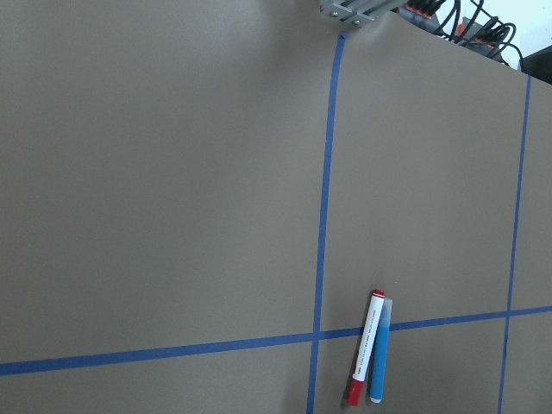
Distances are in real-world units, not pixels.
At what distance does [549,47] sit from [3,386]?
1.062 meters

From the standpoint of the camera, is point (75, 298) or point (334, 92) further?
point (334, 92)

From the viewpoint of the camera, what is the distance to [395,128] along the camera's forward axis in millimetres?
519

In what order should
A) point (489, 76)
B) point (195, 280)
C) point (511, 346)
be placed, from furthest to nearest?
point (511, 346) → point (489, 76) → point (195, 280)

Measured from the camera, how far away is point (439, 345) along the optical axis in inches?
22.97

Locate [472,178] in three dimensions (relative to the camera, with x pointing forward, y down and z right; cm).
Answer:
(60.2, -4.6, 29.5)

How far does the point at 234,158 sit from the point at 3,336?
0.251 meters

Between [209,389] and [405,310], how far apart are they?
0.933 feet

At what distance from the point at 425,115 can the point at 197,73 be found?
1.055ft

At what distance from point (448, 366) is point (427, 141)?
334 millimetres

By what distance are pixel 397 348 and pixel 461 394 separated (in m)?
0.173

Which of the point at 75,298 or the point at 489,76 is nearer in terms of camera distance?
the point at 75,298

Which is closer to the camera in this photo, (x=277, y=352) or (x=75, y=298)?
(x=75, y=298)

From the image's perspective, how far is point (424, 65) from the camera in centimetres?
54.0

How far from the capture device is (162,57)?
370 millimetres

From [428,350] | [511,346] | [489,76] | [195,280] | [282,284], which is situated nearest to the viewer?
[195,280]

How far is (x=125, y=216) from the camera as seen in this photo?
1.183 ft

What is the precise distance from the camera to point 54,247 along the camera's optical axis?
33.4cm

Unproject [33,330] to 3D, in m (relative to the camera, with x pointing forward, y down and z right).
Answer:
(0.329, 0.101, -0.201)

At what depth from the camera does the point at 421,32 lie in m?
0.534

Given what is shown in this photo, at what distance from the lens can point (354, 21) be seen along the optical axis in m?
0.464

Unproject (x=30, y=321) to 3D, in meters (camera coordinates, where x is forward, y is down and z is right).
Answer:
(0.328, 0.093, -0.202)

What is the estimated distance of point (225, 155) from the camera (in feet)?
1.330
